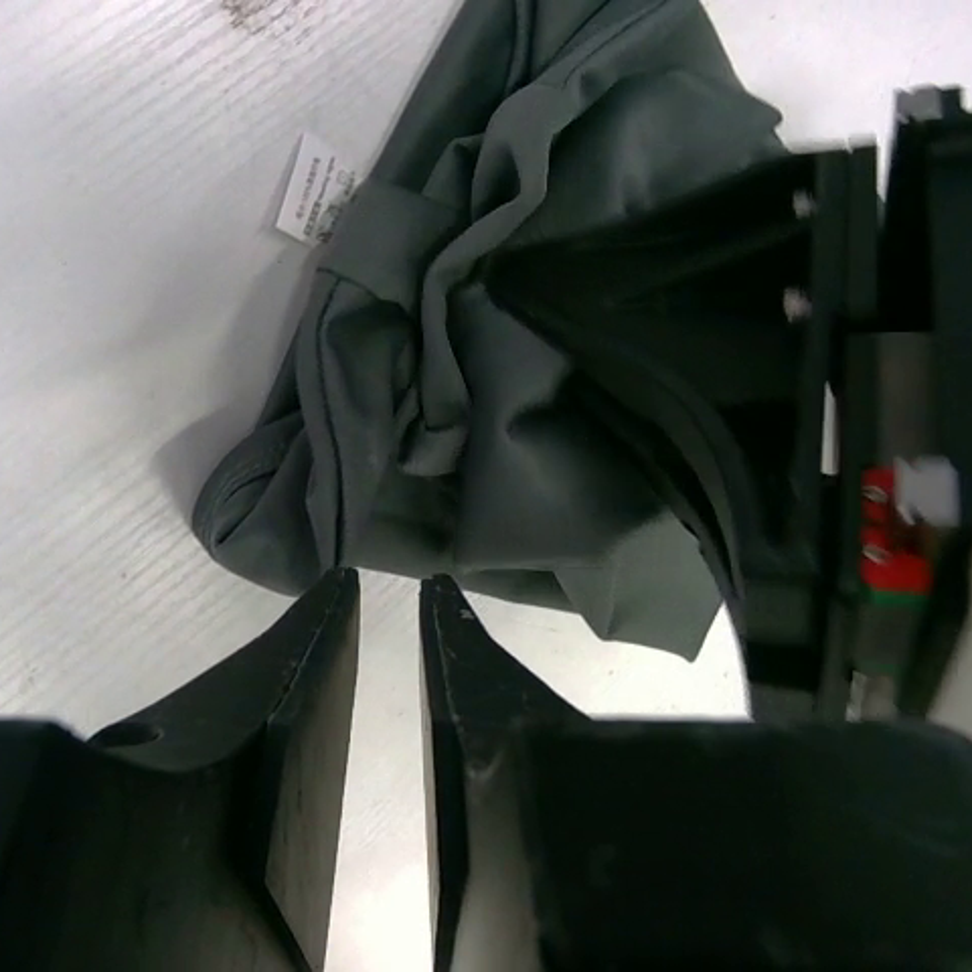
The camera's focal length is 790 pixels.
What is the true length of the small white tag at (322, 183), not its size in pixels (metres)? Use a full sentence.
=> Measured end to end, the small white tag at (322, 183) is approximately 0.023 m.
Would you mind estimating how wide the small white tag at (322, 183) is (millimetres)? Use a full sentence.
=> The span of the small white tag at (322, 183) from edge to edge is 14 mm.
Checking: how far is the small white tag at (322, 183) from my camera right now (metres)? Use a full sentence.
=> From the lens, the small white tag at (322, 183) is about 0.196 m away.
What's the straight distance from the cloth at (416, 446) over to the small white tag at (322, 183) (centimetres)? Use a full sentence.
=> The distance of the cloth at (416, 446) from the small white tag at (322, 183) is about 7.0 cm.
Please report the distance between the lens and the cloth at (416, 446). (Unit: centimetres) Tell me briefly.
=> The depth of the cloth at (416, 446) is 21.1 cm.
